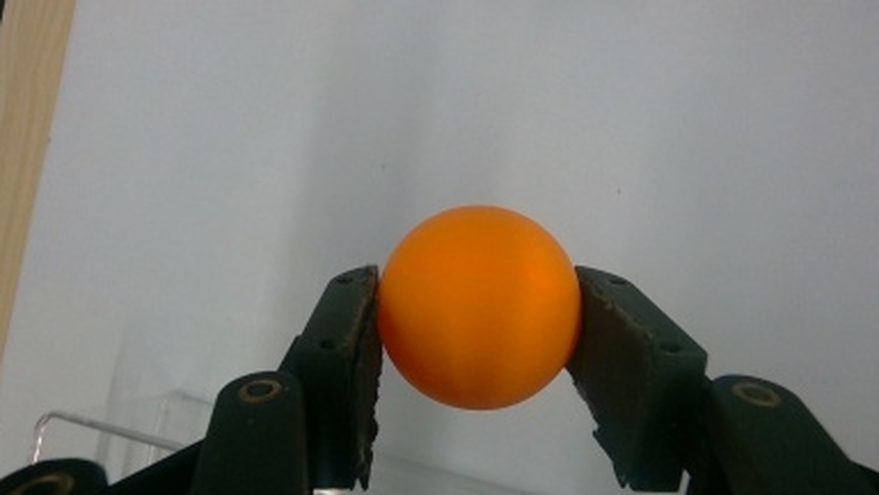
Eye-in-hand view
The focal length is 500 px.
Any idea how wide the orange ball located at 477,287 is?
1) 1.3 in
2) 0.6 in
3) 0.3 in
1)
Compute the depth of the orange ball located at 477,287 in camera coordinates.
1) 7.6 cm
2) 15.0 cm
1)
